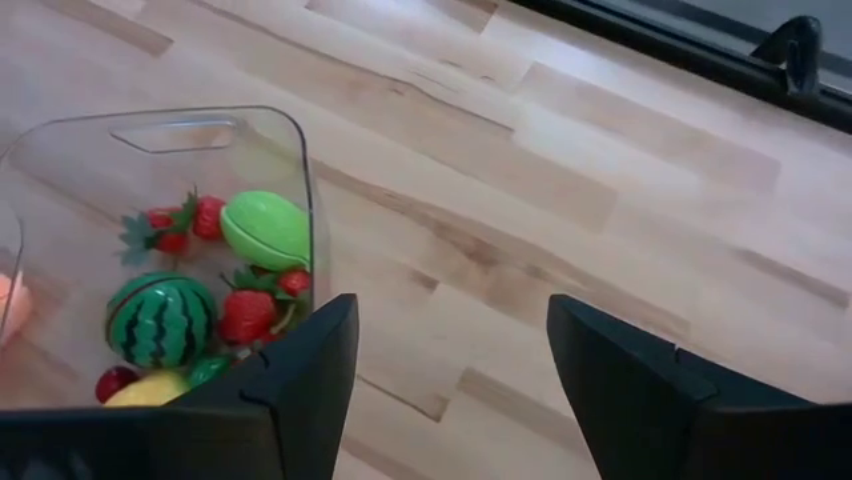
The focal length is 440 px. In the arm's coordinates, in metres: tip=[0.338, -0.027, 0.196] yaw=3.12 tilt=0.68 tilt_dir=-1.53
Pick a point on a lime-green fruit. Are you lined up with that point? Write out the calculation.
Lime-green fruit: at (264, 222)
Spot straight below the gripper: (454, 356)
Error right in the picture ~ -0.126 m
Error up in the picture ~ 0.084 m
Picture right, in the arm's axes = (cos(yaw), sin(yaw)) = (cos(3.12), sin(3.12)) = (-1.000, 0.022)
Picture up, in the arm's axes = (-sin(yaw), cos(yaw)) = (-0.022, -1.000)
Move = error right * picture right + error up * picture up = -0.126 * (-1.000, 0.022) + 0.084 * (-0.022, -1.000) = (0.124, -0.087) m
New position = tip + move = (0.338, -0.027) + (0.124, -0.087) = (0.462, -0.114) m
Distance to move = sqrt(0.124**2 + (-0.087)**2) = 0.151 m
Lined up (within 0.02 m)? 0.151 >= 0.02, so no
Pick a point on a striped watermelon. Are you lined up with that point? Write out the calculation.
Striped watermelon: at (161, 308)
Spot straight below the gripper: (454, 356)
Error right in the picture ~ -0.176 m
Error up in the picture ~ 0.024 m
Picture right, in the arm's axes = (cos(yaw), sin(yaw)) = (cos(3.12), sin(3.12)) = (-1.000, 0.022)
Picture up, in the arm's axes = (-sin(yaw), cos(yaw)) = (-0.022, -1.000)
Move = error right * picture right + error up * picture up = -0.176 * (-1.000, 0.022) + 0.024 * (-0.022, -1.000) = (0.175, -0.028) m
New position = tip + move = (0.338, -0.027) + (0.175, -0.028) = (0.513, -0.055) m
Distance to move = sqrt(0.175**2 + (-0.028)**2) = 0.177 m
Lined up (within 0.02 m)? 0.177 >= 0.02, so no
